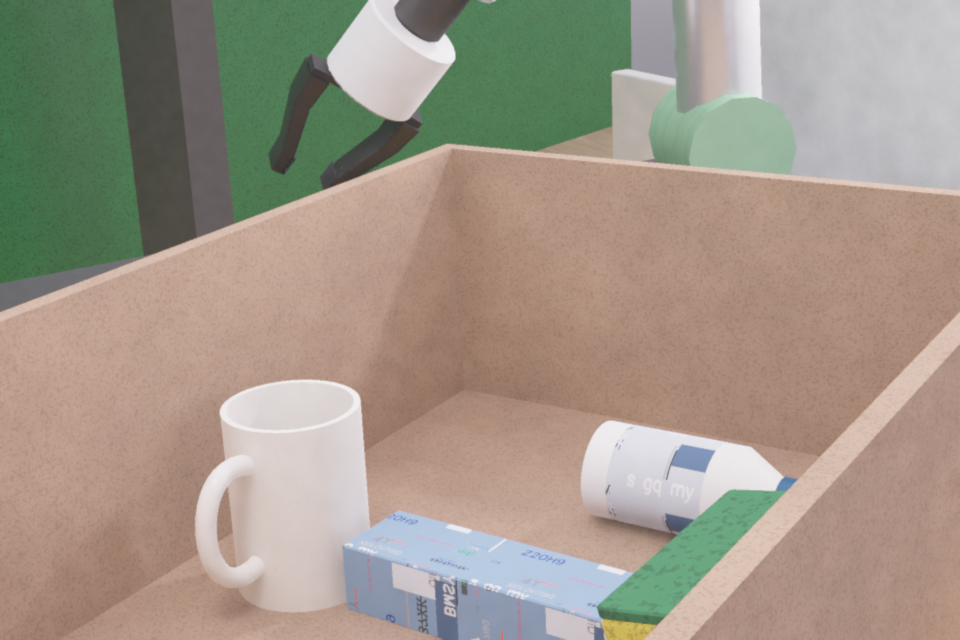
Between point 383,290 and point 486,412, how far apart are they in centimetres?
11.6

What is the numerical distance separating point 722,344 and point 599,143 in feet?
16.308

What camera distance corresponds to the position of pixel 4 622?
0.725m

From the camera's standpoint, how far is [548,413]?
3.291ft

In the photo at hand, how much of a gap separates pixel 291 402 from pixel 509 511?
0.146 m

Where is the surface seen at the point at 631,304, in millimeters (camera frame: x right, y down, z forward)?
(94, -10, 959)

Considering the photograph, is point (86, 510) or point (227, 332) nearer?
point (86, 510)

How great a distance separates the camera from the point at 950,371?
60.9 centimetres

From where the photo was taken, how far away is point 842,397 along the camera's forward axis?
0.902 meters

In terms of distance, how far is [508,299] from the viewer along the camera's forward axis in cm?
100.8

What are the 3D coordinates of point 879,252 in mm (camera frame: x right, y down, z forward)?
(223, -38, 863)

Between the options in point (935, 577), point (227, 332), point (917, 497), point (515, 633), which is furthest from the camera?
point (227, 332)

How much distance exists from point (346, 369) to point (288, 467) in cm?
18.9

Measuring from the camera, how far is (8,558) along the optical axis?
0.721 m

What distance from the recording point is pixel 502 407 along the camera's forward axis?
3.335ft

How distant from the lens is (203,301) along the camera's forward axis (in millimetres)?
813

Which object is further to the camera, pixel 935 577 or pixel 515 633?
pixel 515 633

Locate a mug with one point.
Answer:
[287,494]
